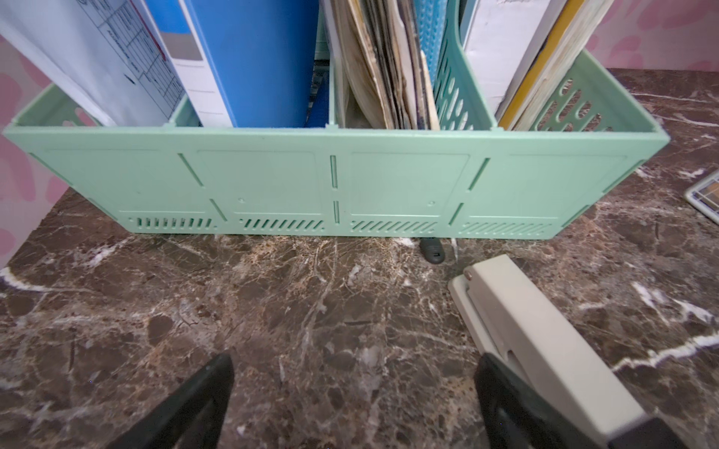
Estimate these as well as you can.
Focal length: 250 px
Q: How far forward until the jaws are level with the mint file organizer at pixel 473,180, in inches?
A: About 2.9 inches, forward only.
Q: You're trying to reach the mint file organizer at pixel 473,180. Move left or right?
A: For the mint file organizer at pixel 473,180, it's right.
Q: Gripper-frame vertical error to the mint file organizer at pixel 473,180, in inches?
A: It's 1.7 inches up.
